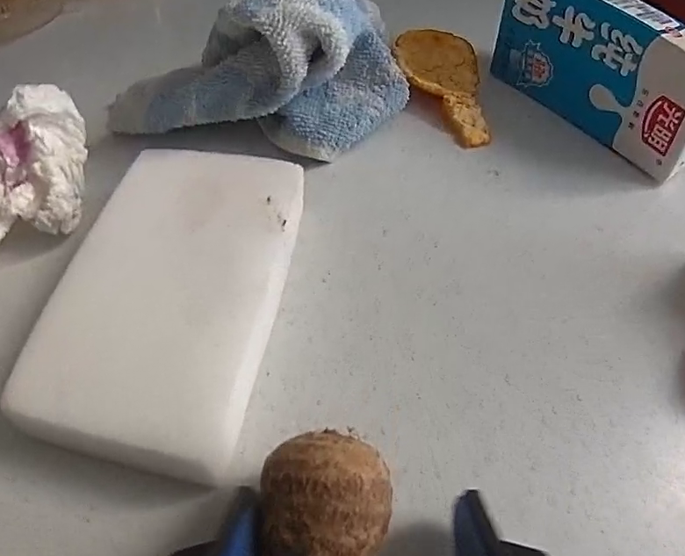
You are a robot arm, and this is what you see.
Check which of the white block located at x=164, y=313 and the surface at x=411, y=140 is farther from the camera. The surface at x=411, y=140
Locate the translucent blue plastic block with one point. There isn't a translucent blue plastic block in this view.
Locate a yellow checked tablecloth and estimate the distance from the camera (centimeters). I can't tell, because I don't see any yellow checked tablecloth.
Find a taro root. Give the pixel, then the depth in centimeters. x=327, y=532, 9.5 cm
